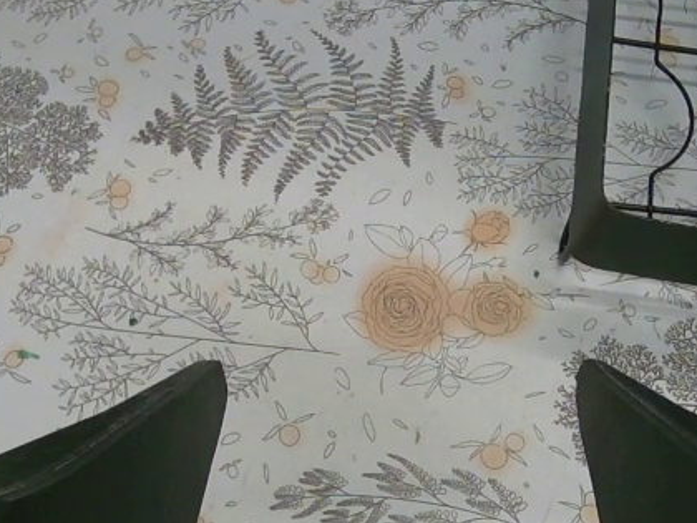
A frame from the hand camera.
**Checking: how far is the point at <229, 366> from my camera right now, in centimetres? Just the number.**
29.7

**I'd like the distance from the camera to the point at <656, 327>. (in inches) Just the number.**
11.3

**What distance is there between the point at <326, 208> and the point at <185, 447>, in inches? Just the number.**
8.1

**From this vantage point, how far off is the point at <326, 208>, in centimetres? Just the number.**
32.1

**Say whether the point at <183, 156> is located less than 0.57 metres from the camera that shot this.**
yes

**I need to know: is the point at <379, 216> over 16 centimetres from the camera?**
yes

